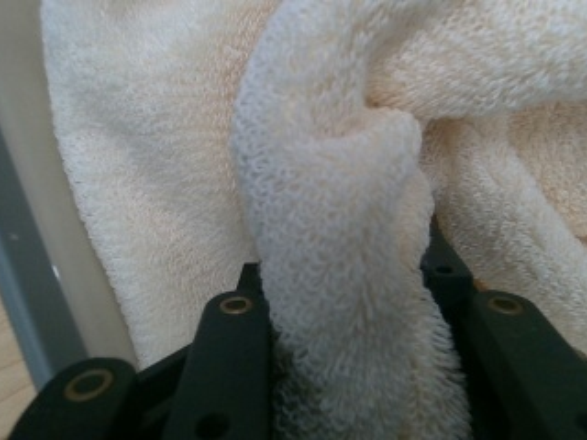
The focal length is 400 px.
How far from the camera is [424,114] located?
0.087 meters

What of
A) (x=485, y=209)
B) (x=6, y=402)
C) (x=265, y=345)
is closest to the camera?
(x=265, y=345)

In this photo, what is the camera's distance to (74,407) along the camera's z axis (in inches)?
2.17

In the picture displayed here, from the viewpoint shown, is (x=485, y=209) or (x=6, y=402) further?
(x=6, y=402)

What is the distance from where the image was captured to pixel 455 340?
7.6 cm

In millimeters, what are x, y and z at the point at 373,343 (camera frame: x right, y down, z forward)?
(14, 22, 71)

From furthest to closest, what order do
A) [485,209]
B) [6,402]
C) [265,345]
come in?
[6,402] → [485,209] → [265,345]

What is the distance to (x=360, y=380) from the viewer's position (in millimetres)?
69

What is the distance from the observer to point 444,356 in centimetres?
7.3

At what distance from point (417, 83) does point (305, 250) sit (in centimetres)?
4.3

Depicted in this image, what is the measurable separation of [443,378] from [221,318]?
4.2 centimetres

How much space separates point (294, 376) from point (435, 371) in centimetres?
2.6

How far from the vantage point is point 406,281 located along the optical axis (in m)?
0.077

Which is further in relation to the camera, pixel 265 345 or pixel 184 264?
pixel 184 264

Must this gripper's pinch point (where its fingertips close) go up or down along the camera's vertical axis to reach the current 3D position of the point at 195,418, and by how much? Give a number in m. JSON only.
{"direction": "down", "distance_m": 0.018}

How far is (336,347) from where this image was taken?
7.1 cm

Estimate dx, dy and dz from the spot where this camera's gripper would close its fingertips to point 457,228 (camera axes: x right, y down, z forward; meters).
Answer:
(0.036, -0.005, 0.004)

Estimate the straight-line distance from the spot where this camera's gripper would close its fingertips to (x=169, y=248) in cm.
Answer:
5.3

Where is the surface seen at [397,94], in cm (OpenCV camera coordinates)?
(2.2, -2.7, 8.5)

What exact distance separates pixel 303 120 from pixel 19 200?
63mm

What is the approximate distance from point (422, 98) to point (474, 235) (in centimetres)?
4.9

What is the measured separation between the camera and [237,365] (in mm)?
60

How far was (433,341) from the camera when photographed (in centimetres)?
7.4

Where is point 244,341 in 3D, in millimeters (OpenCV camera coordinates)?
(-8, 20, 65)

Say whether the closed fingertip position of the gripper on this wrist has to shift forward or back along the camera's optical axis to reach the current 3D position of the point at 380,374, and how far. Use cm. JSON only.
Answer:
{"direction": "back", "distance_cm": 4.3}

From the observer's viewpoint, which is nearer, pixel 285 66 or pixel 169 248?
pixel 285 66

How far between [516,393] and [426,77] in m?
0.062
